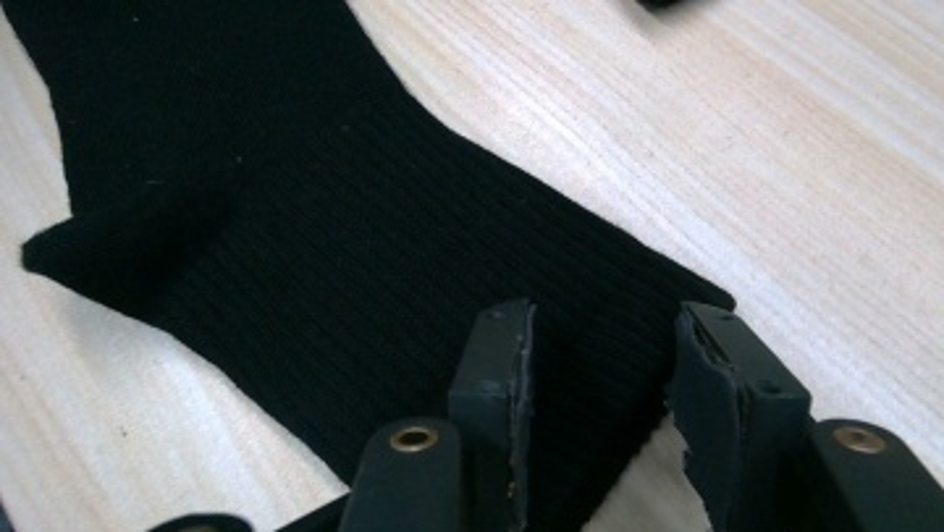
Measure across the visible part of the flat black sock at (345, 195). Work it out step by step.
Actual span ≈ 7.2 cm
Endpoints: (221, 368), (415, 100)
Span in pixels = √((415 − 221)² + (368 − 100)²) = 331 px
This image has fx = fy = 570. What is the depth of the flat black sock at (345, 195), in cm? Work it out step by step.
Depth = focal length × actual span / span in pixels = 570 × 7.2 / 331 = 12.4 cm
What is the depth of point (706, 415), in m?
0.079
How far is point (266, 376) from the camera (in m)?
0.101
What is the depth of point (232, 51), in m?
0.140
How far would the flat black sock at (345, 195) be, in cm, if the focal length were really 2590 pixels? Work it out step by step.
Depth = focal length × actual span / span in pixels = 2590 × 7.2 / 331 = 56.3 cm
